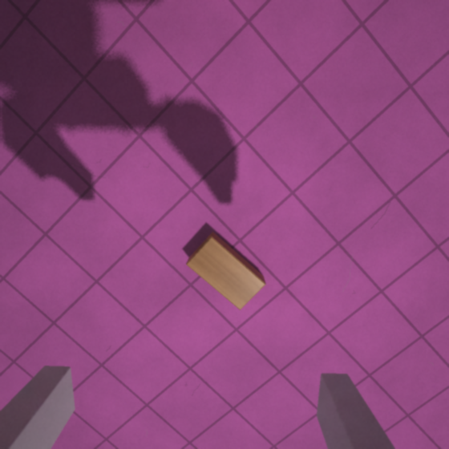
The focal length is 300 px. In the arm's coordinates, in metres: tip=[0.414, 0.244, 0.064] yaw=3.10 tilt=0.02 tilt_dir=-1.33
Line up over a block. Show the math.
Block: pixel (226, 271)
Spot straight below the gripper: (213, 274)
Offset right in the picture ≈ 0.010 m
Offset up in the picture ≈ 0.003 m
Picture right, in the arm's axes = (cos(yaw), sin(yaw)) = (cos(3.10), sin(3.10)) = (-0.999, 0.042)
Picture up, in the arm's axes = (-sin(yaw), cos(yaw)) = (-0.042, -0.999)
Move = offset right * picture right + offset up * picture up = 0.010 * (-0.999, 0.042) + 0.003 * (-0.042, -0.999) = (-0.010, -0.003) m
New position = tip + move = (0.414, 0.244) + (-0.010, -0.003) = (0.404, 0.241) m
Distance to move = sqrt((-0.010)^2 + (-0.003)^2) = 0.010 m
Lined up already (within 0.02 m)? 0.010 < 0.02, so yes
